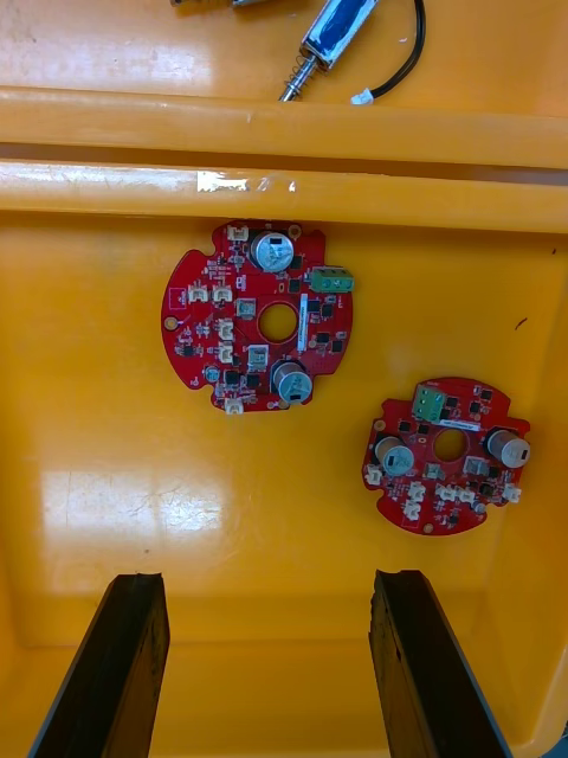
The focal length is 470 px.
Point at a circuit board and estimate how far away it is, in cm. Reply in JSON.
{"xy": [401, 454], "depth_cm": 23.1}
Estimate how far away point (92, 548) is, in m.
0.272
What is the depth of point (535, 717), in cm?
25.8
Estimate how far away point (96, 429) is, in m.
0.245
